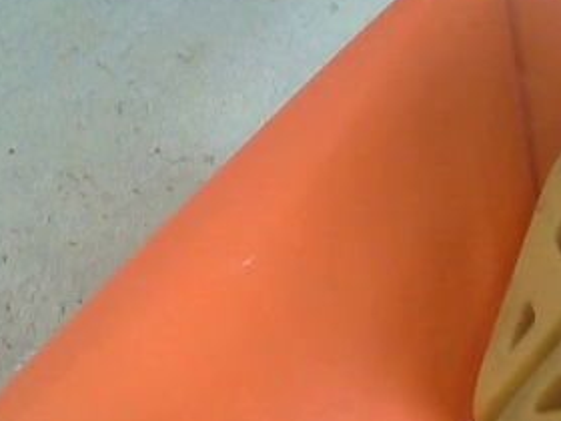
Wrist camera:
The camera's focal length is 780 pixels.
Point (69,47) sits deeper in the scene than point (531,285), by seventeen centimetres.
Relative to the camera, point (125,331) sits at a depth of nine centimetres.
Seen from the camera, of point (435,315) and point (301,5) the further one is point (301,5).
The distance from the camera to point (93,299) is ten centimetres.
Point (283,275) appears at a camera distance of ten centimetres.
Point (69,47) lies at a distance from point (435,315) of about nineteen centimetres.
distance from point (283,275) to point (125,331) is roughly two centimetres
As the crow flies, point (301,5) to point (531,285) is twenty-one centimetres.
